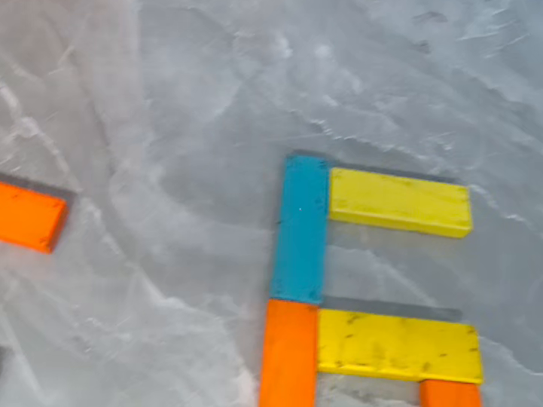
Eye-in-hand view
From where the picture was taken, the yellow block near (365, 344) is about 0.28 metres away.
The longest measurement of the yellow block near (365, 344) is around 0.09 metres.
